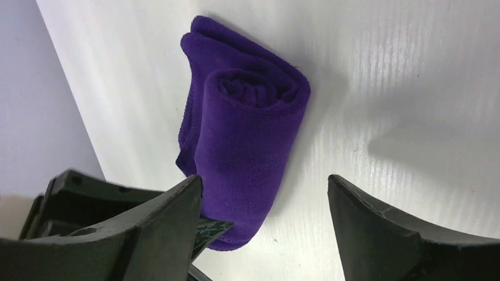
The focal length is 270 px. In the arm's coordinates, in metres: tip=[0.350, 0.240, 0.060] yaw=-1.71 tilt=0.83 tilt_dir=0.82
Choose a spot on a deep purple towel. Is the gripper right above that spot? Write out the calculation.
Deep purple towel: at (249, 94)
Spot straight below the gripper: (316, 149)
Error right in the picture ≈ -0.031 m
Error up in the picture ≈ 0.038 m
Picture right, in the arm's axes = (cos(yaw), sin(yaw)) = (cos(-1.71), sin(-1.71)) = (-0.139, -0.990)
Picture up, in the arm's axes = (-sin(yaw), cos(yaw)) = (0.990, -0.139)
Move = error right · picture right + error up · picture up = -0.031 · (-0.139, -0.990) + 0.038 · (0.990, -0.139) = (0.042, 0.025) m
Goal = tip + move = (0.350, 0.240) + (0.042, 0.025) = (0.392, 0.265) m
Length of the move = √(0.042² + 0.025²) = 0.049 m
Lined up (within 0.02 m)? 0.049 ≥ 0.02, so no
